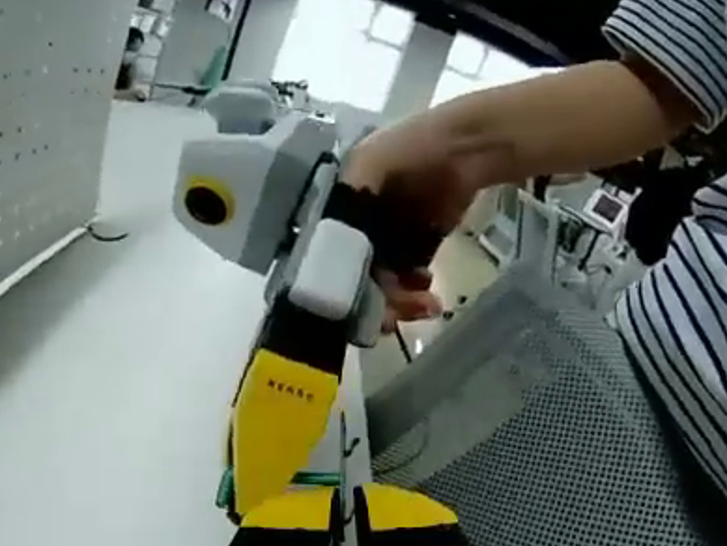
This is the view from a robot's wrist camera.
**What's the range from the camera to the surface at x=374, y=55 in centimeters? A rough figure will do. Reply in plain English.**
Depth: 489 cm.

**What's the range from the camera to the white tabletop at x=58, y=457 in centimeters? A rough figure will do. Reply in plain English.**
Depth: 17 cm.

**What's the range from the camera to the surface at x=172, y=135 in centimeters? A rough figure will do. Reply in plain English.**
Depth: 104 cm.

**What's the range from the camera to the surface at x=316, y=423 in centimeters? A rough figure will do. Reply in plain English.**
Depth: 11 cm.

